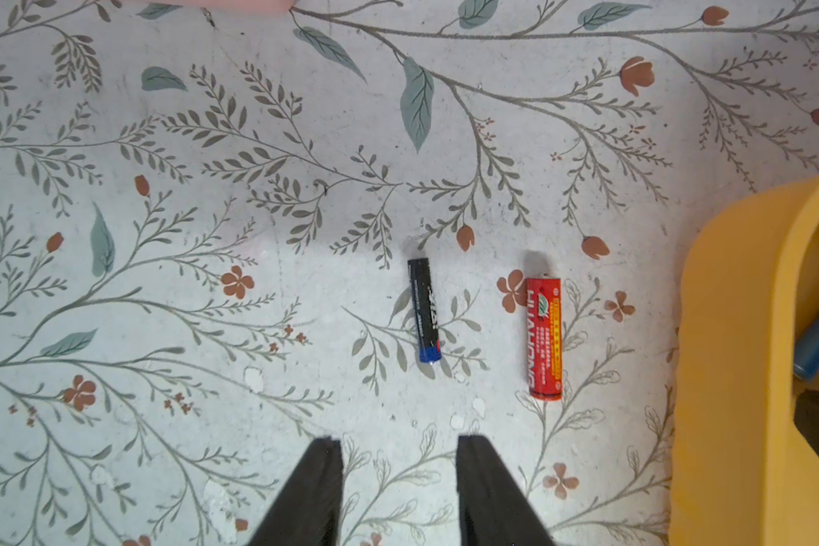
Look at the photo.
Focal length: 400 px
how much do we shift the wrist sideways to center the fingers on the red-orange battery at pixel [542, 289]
right by 5.6 centimetres
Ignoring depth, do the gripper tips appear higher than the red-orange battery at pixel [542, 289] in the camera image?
no
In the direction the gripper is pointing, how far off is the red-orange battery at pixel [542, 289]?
approximately 7.9 centimetres
